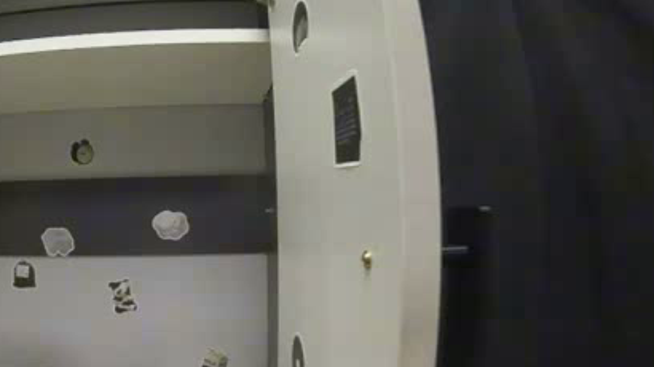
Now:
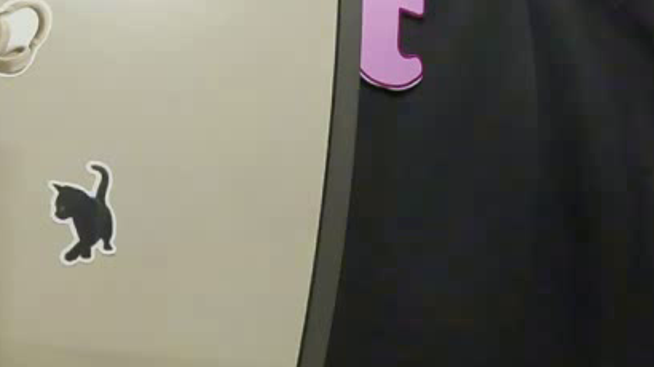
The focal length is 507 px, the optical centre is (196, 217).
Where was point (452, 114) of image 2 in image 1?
[458, 120]
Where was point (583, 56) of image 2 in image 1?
[574, 42]
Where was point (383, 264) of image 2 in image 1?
hidden
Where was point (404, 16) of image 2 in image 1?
hidden
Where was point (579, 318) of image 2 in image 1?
[606, 296]
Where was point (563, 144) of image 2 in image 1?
[568, 131]
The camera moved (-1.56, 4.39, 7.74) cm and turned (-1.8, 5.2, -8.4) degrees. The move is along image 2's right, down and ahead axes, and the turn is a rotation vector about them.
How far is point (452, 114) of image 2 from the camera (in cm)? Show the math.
Same point in image 1: (458, 120)
Lens distortion: too large to triangulate
Depth ≈ 80.3 cm
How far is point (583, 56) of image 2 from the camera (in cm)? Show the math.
Same point in image 1: (574, 42)
Lens distortion: too large to triangulate
Depth ≈ 72.2 cm
